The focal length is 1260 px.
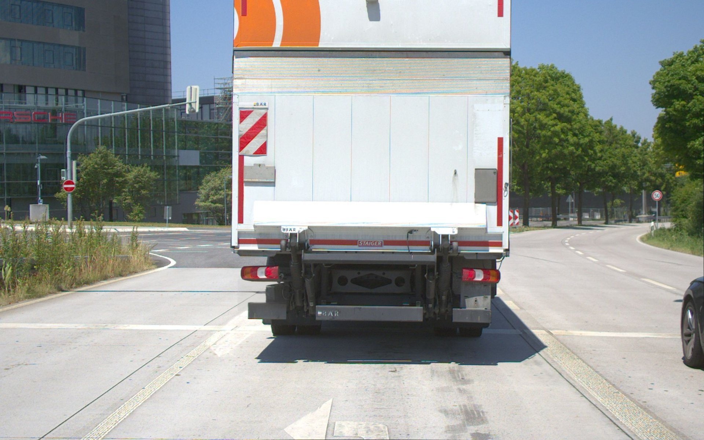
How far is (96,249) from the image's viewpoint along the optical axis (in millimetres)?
25412

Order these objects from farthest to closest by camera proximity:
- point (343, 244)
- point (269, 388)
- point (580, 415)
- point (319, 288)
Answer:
point (319, 288)
point (343, 244)
point (269, 388)
point (580, 415)

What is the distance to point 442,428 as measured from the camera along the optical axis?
8620mm

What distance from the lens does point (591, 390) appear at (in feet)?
34.1

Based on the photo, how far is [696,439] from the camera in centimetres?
833

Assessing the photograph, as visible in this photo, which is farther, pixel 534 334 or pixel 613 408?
pixel 534 334

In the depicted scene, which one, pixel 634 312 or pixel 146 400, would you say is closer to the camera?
pixel 146 400

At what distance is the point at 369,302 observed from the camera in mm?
11790

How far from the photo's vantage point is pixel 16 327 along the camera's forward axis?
49.6ft

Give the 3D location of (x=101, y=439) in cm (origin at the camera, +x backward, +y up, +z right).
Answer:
(-806, -143, -159)

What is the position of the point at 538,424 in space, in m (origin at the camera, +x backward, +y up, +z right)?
(-8.78, -1.45, 1.32)

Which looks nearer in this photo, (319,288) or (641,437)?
(641,437)

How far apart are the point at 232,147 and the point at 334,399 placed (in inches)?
102

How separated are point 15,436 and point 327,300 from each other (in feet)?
13.0

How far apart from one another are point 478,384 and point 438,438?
252 cm

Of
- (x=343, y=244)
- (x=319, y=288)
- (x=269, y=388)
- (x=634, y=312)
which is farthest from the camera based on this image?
(x=634, y=312)

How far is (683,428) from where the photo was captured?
8.71 metres

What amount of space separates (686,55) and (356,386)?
59.0 metres

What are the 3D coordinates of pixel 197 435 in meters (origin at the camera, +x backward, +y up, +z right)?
(-8.32, -1.44, -1.01)

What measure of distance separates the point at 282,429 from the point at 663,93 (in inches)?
2365

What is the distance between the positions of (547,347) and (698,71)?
53.7 meters

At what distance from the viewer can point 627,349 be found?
13.4 metres

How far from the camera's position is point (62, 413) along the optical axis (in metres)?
9.12
